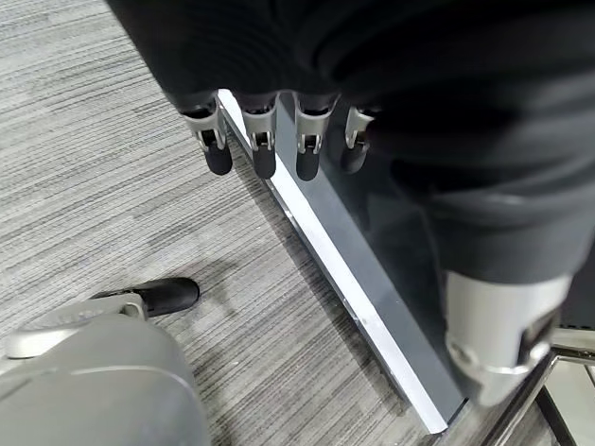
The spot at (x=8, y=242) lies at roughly 20.7 inches from the camera.
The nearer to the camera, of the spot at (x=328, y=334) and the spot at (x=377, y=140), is the spot at (x=377, y=140).
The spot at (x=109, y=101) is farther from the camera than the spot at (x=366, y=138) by 21.9 inches.
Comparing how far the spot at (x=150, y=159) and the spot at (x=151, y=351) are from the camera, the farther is the spot at (x=150, y=159).
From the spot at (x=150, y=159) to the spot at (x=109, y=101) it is 5.4 inches.
